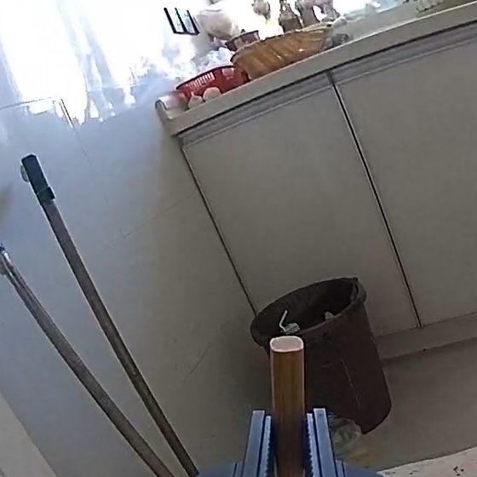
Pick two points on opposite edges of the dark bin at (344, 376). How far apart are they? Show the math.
Actual size ≈ 31.6 cm
Opposite edges: (302, 287), (332, 417)
Size in pixels = sqrt((332 - 302)^2 + (417 - 287)^2) = 133 px
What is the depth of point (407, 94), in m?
1.049
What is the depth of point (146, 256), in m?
1.002
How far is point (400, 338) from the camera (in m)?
1.311
